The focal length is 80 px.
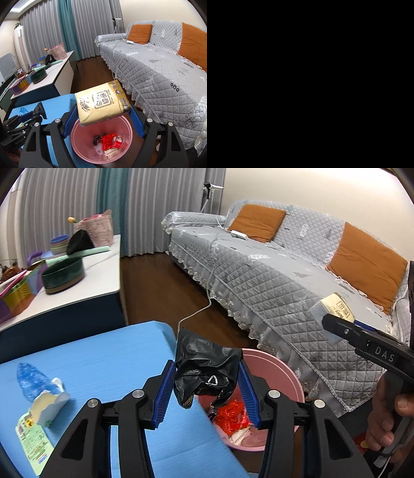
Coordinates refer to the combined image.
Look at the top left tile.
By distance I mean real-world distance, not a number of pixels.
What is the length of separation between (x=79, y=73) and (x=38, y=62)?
5.395ft

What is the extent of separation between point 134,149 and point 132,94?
1.440ft

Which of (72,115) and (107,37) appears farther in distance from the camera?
(107,37)

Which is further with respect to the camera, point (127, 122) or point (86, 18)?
point (86, 18)

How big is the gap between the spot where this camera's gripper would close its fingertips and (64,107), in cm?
30.8

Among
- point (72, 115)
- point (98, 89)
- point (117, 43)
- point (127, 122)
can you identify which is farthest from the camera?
point (117, 43)

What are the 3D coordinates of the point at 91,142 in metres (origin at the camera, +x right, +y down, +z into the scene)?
(-0.074, 0.359, 0.397)

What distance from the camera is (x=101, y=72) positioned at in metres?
1.317

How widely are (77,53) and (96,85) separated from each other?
4.656ft

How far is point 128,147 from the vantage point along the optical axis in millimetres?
200

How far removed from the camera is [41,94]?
0.394m

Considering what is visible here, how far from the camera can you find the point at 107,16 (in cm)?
160.0

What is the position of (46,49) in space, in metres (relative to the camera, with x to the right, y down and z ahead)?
(-0.718, -0.448, 0.733)

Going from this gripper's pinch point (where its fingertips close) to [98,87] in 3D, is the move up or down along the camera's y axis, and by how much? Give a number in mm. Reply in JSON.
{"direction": "up", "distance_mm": 33}

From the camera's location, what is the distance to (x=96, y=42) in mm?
1588

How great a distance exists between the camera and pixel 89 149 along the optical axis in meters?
0.343

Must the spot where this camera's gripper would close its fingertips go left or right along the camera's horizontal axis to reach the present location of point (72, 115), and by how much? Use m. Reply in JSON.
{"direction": "left", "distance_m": 0.038}

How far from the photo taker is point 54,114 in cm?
32.4

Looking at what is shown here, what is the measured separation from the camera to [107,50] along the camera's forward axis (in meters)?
1.016

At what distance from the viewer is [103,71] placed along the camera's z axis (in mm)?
1336

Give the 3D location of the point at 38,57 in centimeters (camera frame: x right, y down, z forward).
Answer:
(-194.4, -81.0, 167.2)

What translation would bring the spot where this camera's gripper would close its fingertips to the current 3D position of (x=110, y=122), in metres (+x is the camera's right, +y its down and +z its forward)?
(0.037, 0.161, 0.253)

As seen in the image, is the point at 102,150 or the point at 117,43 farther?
the point at 117,43

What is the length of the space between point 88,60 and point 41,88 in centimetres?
177.7

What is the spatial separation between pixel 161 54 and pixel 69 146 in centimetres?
81.5

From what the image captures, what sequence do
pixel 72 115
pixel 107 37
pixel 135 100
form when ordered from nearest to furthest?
pixel 72 115 < pixel 135 100 < pixel 107 37

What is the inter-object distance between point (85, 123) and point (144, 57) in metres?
0.537
